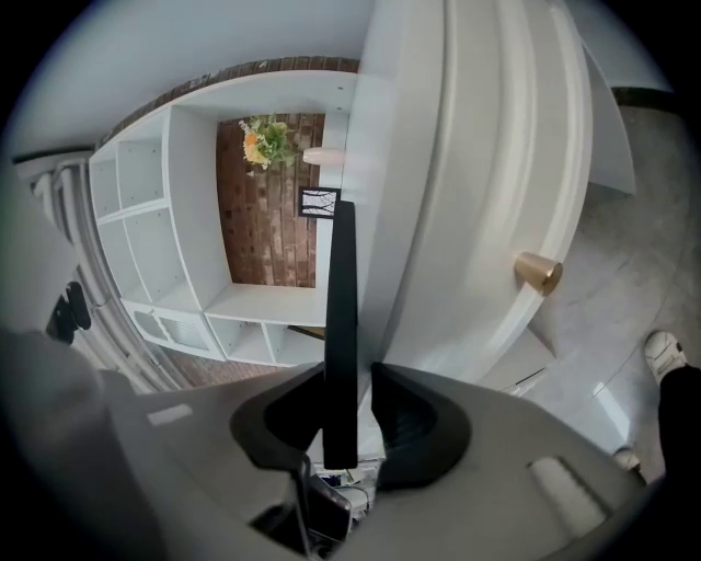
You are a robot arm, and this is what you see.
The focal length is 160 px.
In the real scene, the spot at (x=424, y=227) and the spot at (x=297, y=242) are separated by 28 inches, point to point.
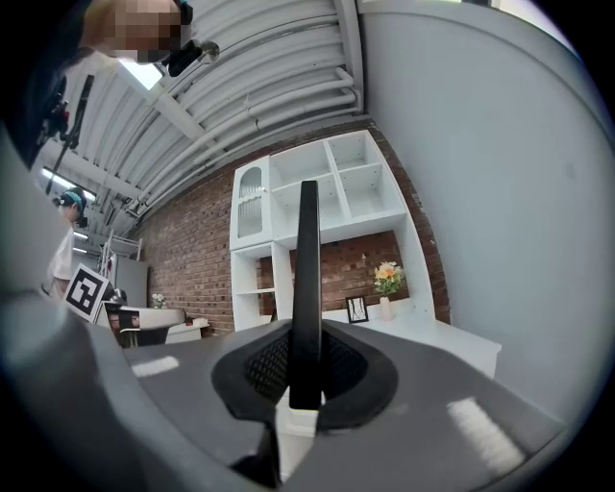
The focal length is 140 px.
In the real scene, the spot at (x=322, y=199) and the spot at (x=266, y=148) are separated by 40 inches, point to point.
